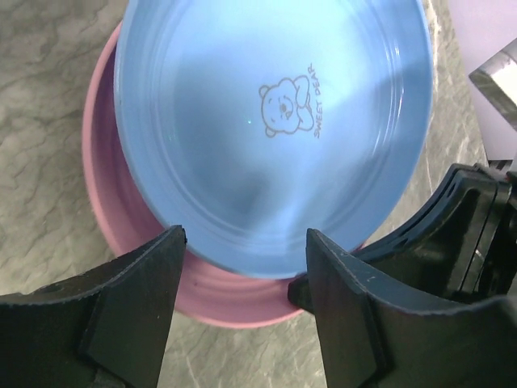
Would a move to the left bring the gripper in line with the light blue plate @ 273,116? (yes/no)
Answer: no
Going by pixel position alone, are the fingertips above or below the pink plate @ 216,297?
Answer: above
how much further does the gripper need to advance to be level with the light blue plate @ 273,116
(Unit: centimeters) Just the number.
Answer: 7.4
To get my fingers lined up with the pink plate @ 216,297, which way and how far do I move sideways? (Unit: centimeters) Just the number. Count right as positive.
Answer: -1.7
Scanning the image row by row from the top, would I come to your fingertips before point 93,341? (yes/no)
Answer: yes
